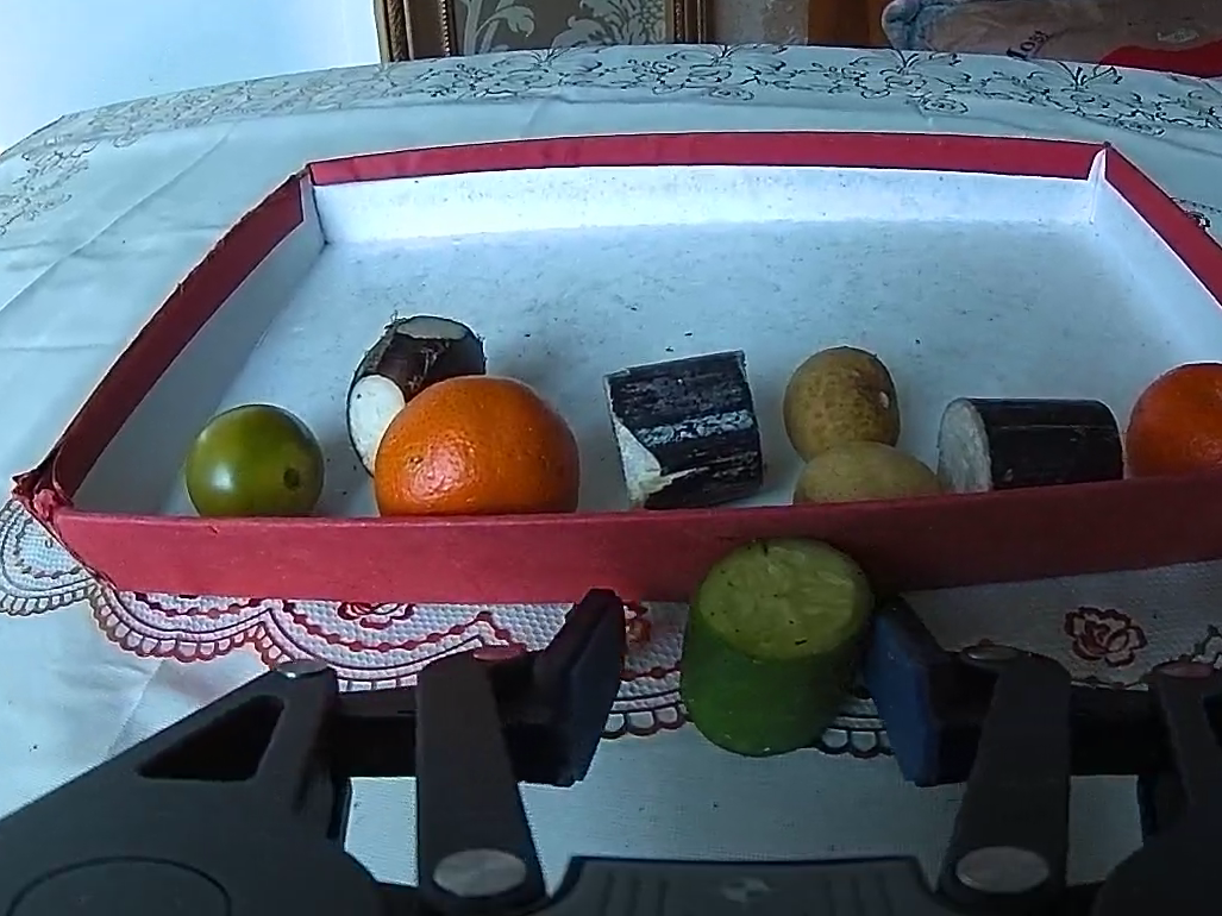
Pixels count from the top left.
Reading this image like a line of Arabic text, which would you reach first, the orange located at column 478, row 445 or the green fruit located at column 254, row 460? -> The orange
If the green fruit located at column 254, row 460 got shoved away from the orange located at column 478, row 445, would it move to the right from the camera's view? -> No
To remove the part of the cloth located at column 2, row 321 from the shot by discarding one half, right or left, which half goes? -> Left
